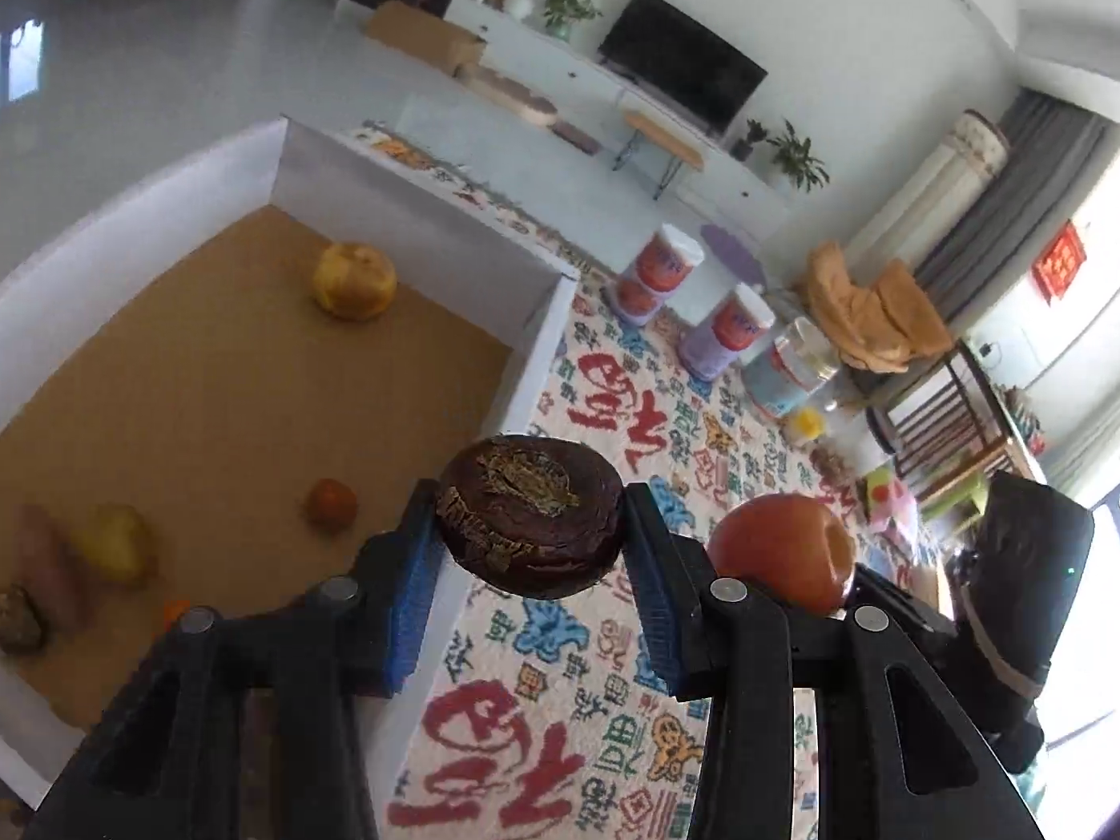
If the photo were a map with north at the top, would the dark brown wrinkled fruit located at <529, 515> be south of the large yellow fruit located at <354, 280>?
yes

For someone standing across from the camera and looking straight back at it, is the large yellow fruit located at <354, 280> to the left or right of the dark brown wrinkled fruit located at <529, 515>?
right

